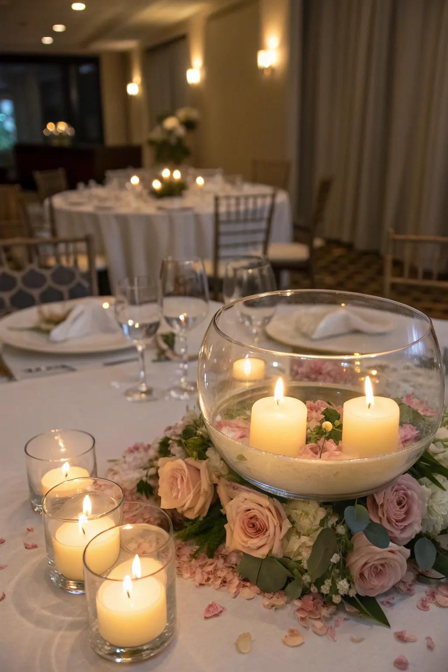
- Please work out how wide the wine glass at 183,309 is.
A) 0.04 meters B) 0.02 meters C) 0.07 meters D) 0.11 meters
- C
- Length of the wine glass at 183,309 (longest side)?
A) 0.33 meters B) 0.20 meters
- B
